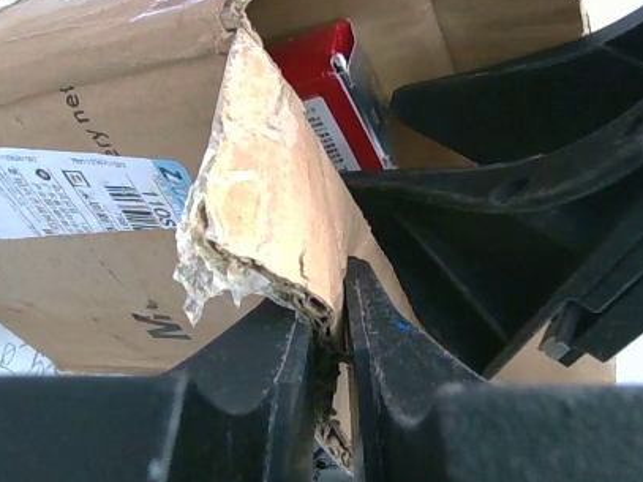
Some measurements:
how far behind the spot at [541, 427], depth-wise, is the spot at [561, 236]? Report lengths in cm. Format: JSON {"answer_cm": 11.2}
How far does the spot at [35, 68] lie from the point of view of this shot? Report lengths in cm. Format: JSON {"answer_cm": 15.0}
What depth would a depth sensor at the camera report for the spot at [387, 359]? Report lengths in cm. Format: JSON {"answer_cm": 8.8}
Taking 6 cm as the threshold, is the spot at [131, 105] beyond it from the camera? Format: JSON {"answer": true}
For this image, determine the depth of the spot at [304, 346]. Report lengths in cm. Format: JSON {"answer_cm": 9.7}
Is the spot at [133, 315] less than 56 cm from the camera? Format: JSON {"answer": true}
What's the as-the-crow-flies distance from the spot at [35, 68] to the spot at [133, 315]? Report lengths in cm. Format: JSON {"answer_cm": 12.0}
